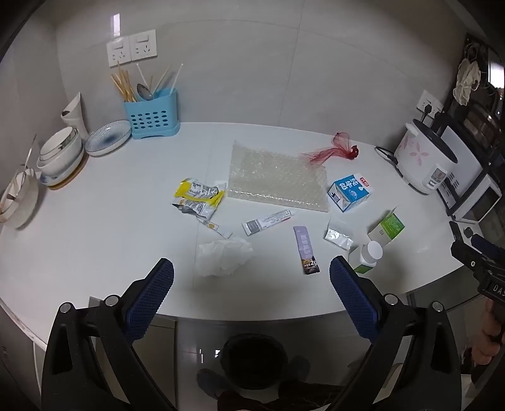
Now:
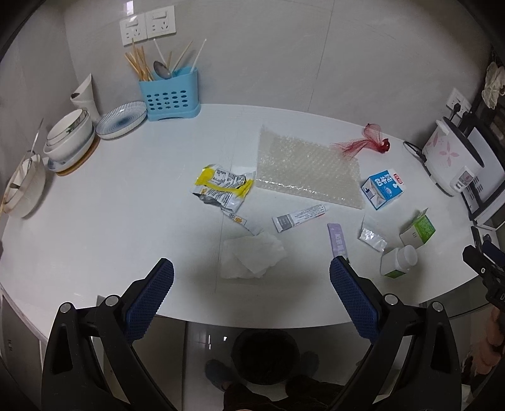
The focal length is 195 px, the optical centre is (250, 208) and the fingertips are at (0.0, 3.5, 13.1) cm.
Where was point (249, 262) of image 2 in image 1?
[222, 262]
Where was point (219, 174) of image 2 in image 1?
[195, 187]
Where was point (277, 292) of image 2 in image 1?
[248, 287]
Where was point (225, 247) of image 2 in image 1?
[200, 249]
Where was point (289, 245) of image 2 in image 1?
[257, 246]
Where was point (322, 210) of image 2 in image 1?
[287, 215]
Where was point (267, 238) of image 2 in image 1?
[237, 241]
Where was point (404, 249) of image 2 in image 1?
[368, 245]
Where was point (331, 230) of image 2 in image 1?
[297, 232]
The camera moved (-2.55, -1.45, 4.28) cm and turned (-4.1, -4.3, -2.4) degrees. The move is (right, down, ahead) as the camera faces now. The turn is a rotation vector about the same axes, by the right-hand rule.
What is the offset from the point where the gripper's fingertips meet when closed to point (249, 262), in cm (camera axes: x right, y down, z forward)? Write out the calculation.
Same point in image 1: (222, 262)
Lens distortion: small
With the camera's turn undone = (222, 262) rotated by (4.1, 4.3, 2.4) degrees = (235, 246)
Shift in y = 246 - 262 = -16 px
Pixels from centre = 246 - 208 = 38 px
Depth = (focal length * move down - pixels from centre * move ahead) / shift = (195 * (-1.45) - 38 * 4.28) / (-16) = (-282.75 - 162.64) / (-16) = -445.39 / (-16) = 27.8 cm
Right of the camera ≈ -0.1 cm
Down from the camera ≈ 8.0 cm
Offset = (right, down, depth) - fingertips = (-0.1, 8.0, 27.8) - (0.0, 3.5, 13.1) = (-0.1, 4.5, 14.7) cm
Would the fingertips close on that exact spot? no
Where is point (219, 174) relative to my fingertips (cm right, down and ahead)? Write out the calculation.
Same point in image 1: (195, 187)
Lens distortion: small
With the camera's turn undone = (195, 187) rotated by (4.1, 4.3, 2.4) degrees = (211, 171)
Shift in x = 211 - 219 = -8 px, too small to triangulate
Depth ≈ 34.7 cm
Right of the camera ≈ -5.7 cm
Down from the camera ≈ -6.0 cm
Offset = (right, down, depth) - fingertips = (-5.7, -6.0, 34.7) - (0.0, 3.5, 13.1) = (-5.7, -9.5, 21.6) cm
Would the fingertips close on that exact spot? no
